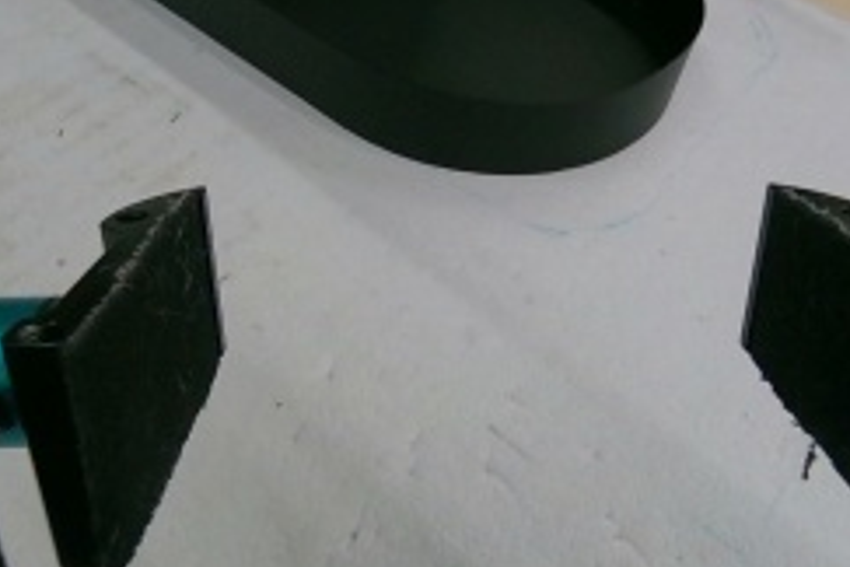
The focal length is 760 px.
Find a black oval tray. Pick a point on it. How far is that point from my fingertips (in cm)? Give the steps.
Where the fingertips would meet: at (482, 320), depth: about 11.2 cm
Black oval tray: at (480, 36), depth: about 29.4 cm
Forward = object depth - fingertip depth = 29.4 - 11.2 = 18.2 cm
Right of the fingertips: about 1.4 cm
Down from the fingertips: about -9.9 cm
Total distance = sqrt(forward^2 + right^2 + down^2) = sqrt(18.2^2 + 1.4^2 + (-9.9)^2) = 20.8 cm
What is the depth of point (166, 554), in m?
0.162
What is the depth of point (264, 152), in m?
0.244
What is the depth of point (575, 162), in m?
0.250
